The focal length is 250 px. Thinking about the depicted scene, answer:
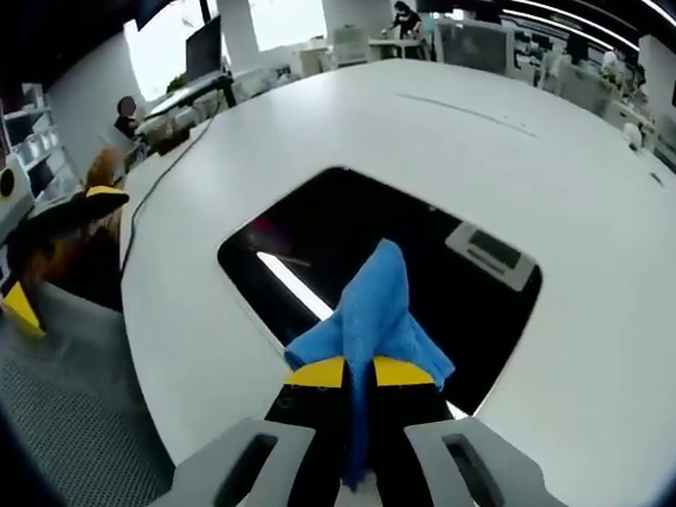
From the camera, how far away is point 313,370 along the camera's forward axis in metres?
0.092

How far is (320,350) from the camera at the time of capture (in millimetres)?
118

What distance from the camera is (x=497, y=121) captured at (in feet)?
1.072

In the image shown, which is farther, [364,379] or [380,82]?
[380,82]

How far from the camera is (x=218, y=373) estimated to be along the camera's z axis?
0.140 m

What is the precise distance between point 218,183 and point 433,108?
1.242ft

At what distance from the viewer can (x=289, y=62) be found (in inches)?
144.26

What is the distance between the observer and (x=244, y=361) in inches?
5.67

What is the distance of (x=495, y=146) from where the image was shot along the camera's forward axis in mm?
268

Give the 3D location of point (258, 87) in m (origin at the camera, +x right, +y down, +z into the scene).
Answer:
(-1.495, -3.050, 3.711)

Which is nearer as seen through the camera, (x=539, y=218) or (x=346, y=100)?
(x=539, y=218)

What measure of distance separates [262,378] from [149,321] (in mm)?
130

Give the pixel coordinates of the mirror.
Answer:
[343, 242]

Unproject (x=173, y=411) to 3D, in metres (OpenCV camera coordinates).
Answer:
(-0.117, 0.112, 0.122)

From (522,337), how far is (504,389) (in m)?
0.034

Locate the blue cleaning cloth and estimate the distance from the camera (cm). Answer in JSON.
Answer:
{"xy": [373, 314], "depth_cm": 11.6}

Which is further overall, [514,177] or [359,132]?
[359,132]

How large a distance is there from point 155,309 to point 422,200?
26.0cm

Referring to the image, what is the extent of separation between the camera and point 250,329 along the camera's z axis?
159 mm
